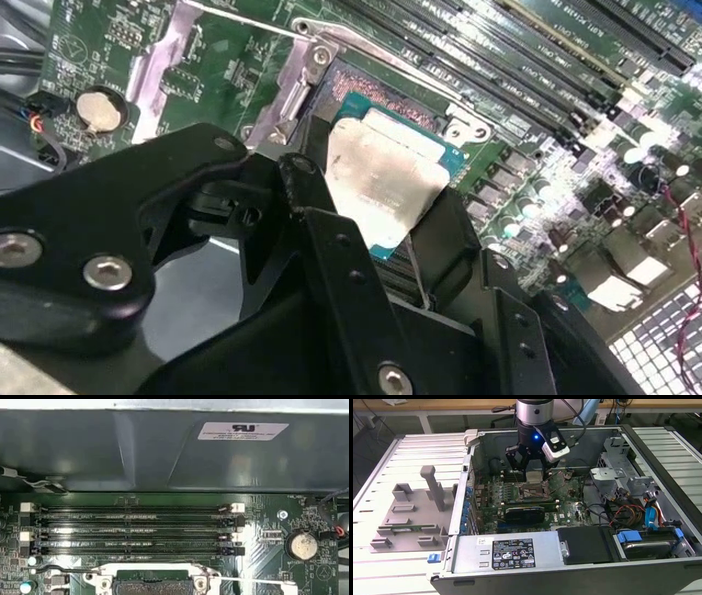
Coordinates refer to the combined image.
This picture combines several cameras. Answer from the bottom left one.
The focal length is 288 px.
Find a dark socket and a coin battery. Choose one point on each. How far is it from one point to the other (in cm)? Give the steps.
Dark socket: at (153, 590), depth ≈ 21.2 cm
Coin battery: at (303, 545), depth ≈ 21.2 cm
Difference across the image ≈ 11.7 cm
Depth difference = 21.2 - 21.2 = 0.0 cm
Straight-line distance = sqrt(difference across the image^2 + depth difference^2) = sqrt(11.7^2 + 0.0^2) = 11.7 cm
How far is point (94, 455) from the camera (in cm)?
13.6
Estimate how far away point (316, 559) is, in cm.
21.8
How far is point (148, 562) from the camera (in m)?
0.215
